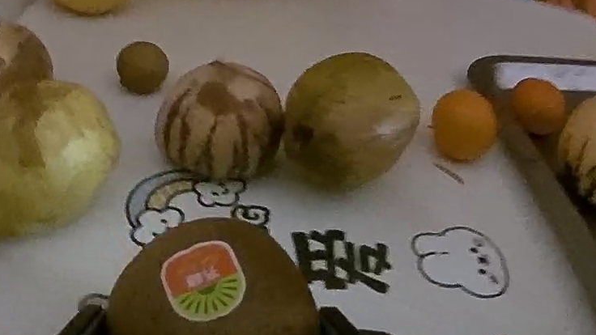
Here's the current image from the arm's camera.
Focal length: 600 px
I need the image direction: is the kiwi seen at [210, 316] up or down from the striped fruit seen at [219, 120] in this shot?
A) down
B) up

A) down

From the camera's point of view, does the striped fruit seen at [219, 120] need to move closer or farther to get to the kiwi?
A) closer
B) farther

A) closer

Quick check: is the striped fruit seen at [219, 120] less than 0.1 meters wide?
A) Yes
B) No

A) Yes

